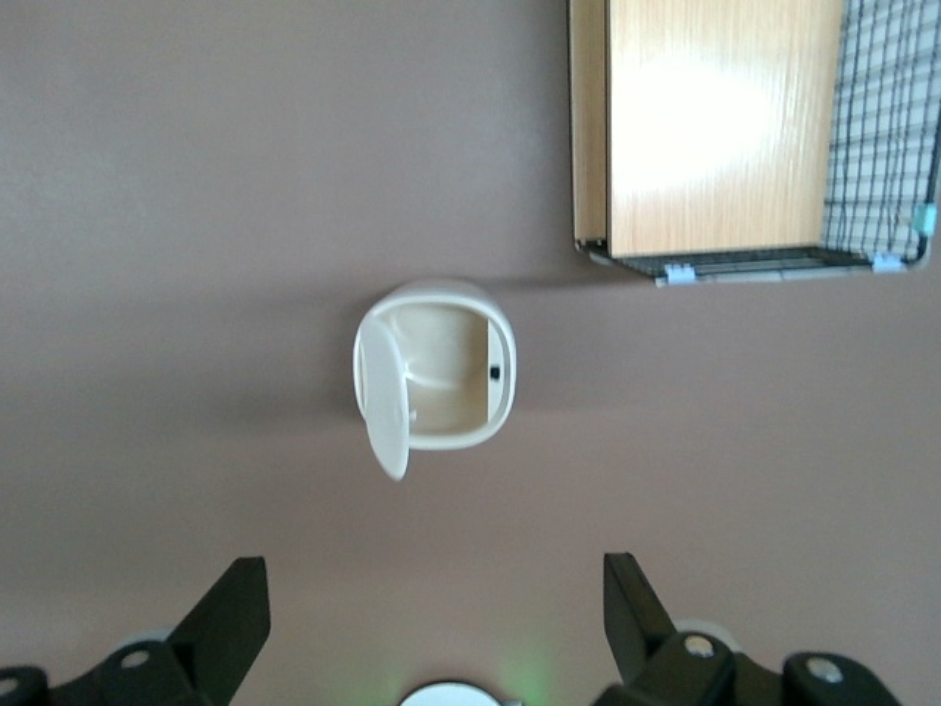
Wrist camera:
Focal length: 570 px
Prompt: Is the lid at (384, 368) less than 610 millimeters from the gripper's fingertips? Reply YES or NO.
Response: YES

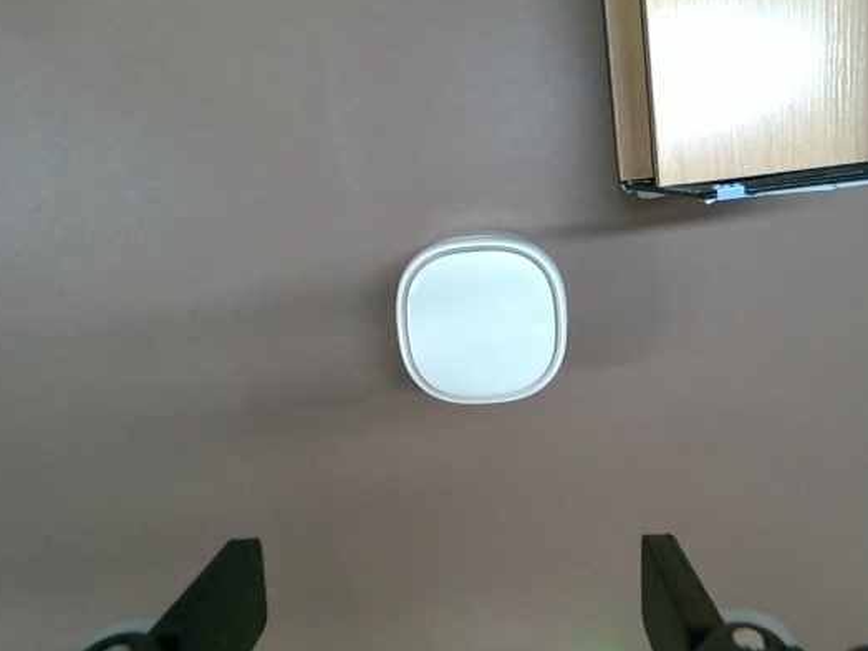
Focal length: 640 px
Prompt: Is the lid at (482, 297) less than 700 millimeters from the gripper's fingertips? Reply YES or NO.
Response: YES

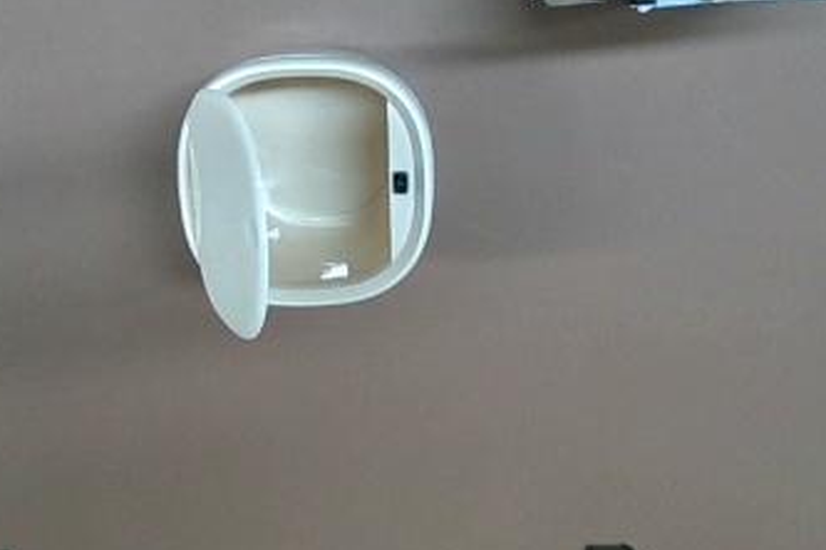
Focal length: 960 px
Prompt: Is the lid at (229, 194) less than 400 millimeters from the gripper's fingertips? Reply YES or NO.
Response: YES

